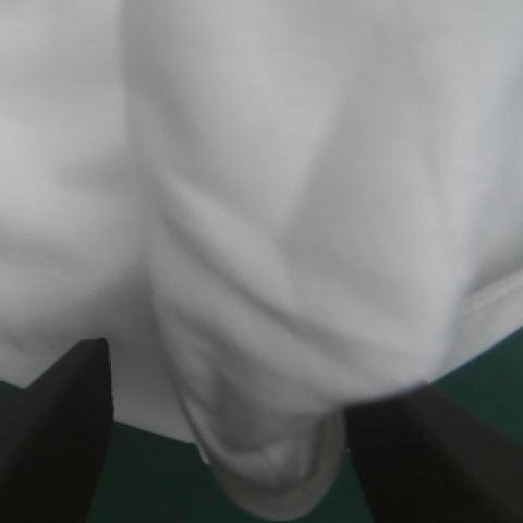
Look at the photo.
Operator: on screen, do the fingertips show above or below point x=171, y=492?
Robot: In the picture, the fingertips are above point x=171, y=492.
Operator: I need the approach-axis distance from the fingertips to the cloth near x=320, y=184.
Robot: 1 centimetre.
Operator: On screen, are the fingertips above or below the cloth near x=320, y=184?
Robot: In the picture, the fingertips are below the cloth near x=320, y=184.
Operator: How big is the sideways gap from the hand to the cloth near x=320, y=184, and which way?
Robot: Right 2 centimetres.
